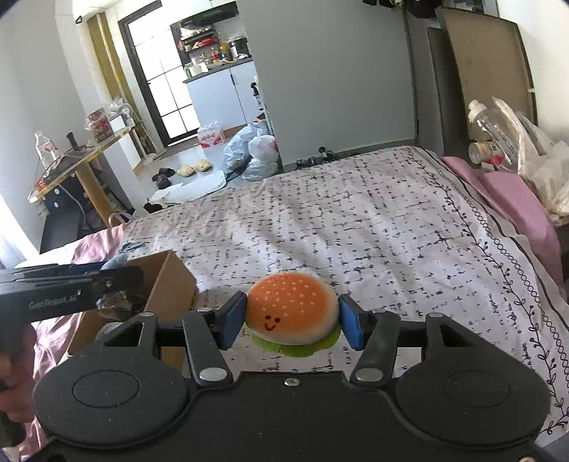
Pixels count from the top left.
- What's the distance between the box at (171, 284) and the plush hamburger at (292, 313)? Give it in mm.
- ~300 mm
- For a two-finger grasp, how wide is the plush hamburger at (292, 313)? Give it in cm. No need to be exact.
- ~4 cm
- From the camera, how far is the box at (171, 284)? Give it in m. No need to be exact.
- ~0.35 m
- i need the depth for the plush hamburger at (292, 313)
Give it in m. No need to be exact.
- ~0.11 m
